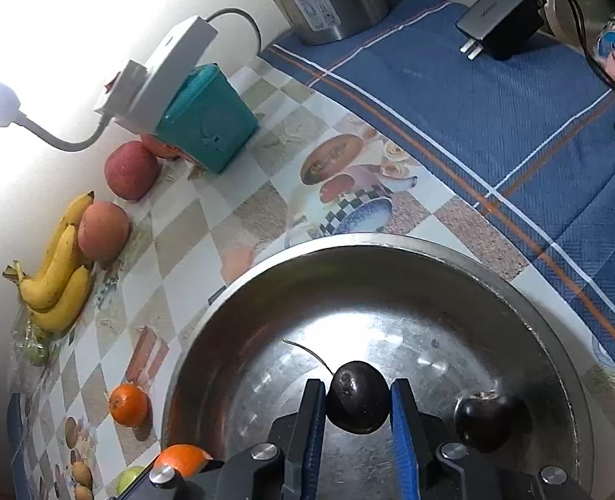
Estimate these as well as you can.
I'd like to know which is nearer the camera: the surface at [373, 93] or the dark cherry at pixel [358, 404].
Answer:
dark cherry at pixel [358, 404]
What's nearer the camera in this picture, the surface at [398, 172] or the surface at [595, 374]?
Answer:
surface at [595, 374]
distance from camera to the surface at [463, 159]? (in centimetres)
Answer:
19.5
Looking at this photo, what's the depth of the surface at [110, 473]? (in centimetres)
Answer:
24.3
